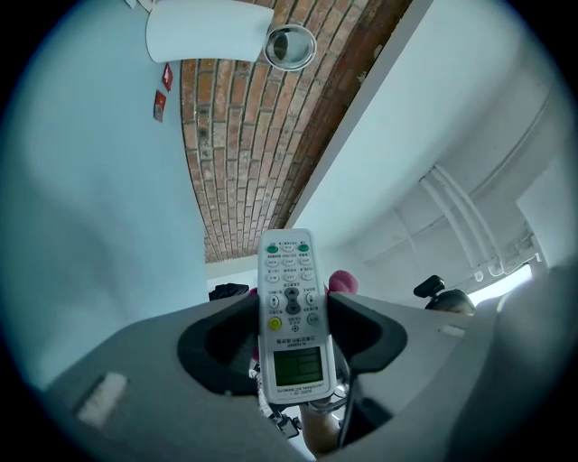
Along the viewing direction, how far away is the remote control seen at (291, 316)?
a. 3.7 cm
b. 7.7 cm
b

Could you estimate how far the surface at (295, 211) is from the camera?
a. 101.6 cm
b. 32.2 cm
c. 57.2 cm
a

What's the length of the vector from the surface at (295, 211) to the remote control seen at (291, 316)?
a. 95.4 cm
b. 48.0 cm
a

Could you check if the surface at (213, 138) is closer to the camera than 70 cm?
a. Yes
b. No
a

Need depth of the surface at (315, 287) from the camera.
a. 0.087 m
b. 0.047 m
a

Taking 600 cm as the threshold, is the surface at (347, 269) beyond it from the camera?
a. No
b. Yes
a

